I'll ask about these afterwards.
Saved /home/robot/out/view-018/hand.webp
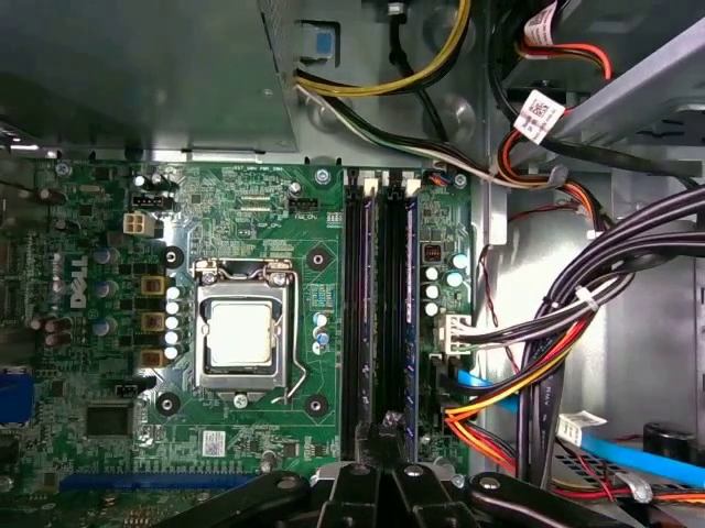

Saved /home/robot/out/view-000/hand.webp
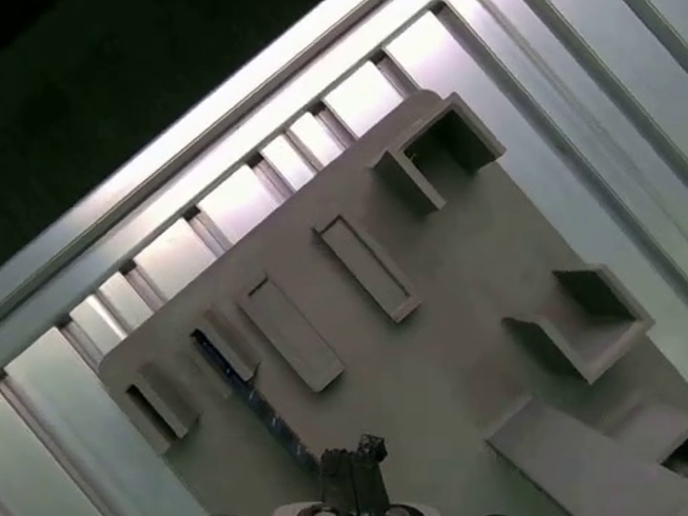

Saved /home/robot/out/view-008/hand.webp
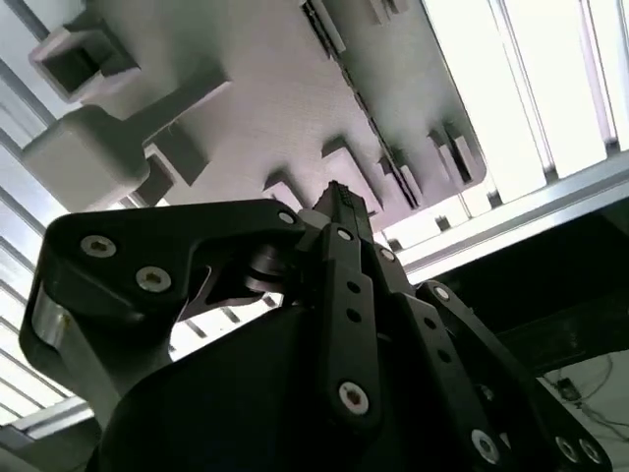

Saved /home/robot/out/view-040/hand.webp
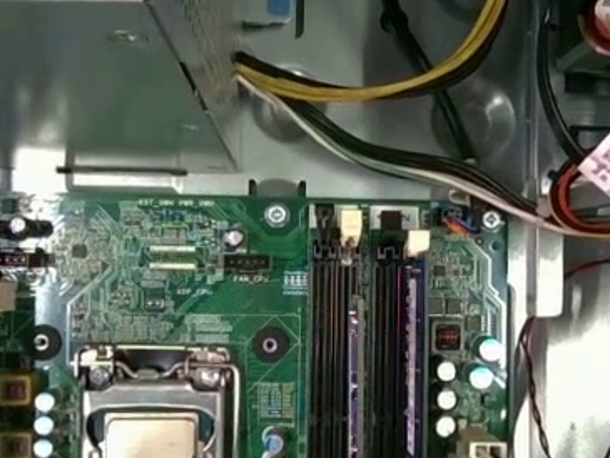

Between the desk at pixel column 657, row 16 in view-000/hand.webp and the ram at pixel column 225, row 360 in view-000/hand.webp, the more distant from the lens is the desk.
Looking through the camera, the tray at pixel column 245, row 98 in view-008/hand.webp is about 243 mm away.
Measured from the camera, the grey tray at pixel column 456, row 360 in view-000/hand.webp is 269 mm away.
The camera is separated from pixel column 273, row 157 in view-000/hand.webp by 270 mm.
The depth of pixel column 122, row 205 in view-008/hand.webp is 293 mm.
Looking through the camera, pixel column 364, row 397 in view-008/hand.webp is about 67 mm away.
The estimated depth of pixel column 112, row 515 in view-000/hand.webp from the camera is 260 mm.
